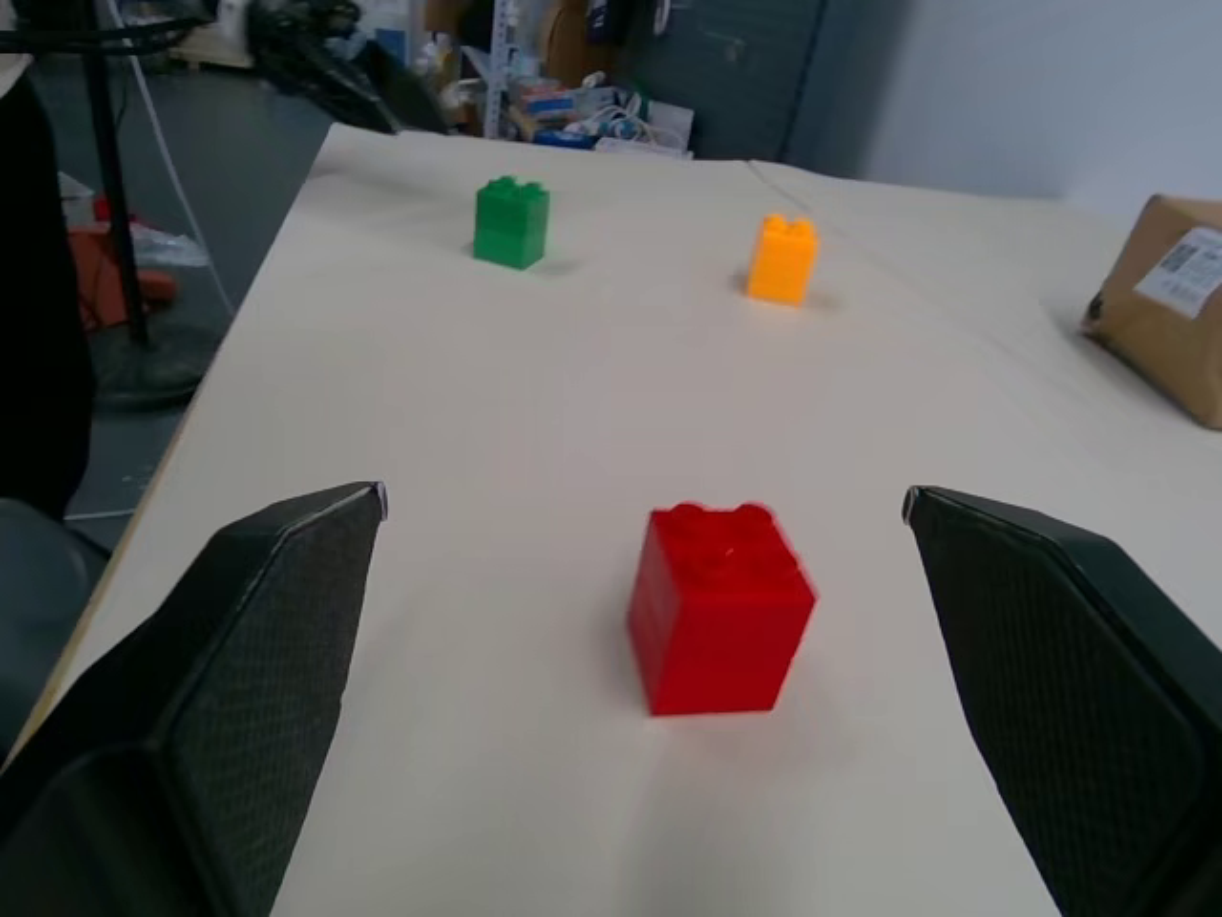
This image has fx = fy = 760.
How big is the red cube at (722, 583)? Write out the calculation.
True size ≈ 4.8 cm
Edges: (722, 511), (722, 711)
Size in the image = 711 - 511 = 200 px
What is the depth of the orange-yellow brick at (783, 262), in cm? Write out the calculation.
True size ≈ 4.3 cm
Edges: (774, 300), (793, 222)
Size in the image = √((793 - 774)² + (300 - 222)²) = 80 px
Distance from the camera = focal length · true size / size in the image = 760 · 4.3 / 80 = 40.9 cm
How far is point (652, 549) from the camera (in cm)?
18.1
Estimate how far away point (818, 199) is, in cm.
65.4
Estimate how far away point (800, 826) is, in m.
0.158
